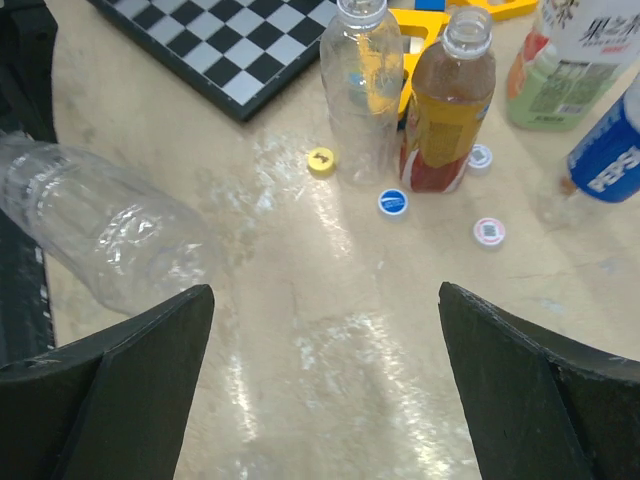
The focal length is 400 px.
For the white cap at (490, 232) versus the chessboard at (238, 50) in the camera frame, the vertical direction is down.
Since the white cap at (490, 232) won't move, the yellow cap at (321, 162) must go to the right in the image to meet it.
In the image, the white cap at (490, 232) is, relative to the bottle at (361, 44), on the right.
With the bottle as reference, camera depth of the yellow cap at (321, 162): farther.
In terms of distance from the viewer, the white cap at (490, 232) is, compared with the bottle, farther.
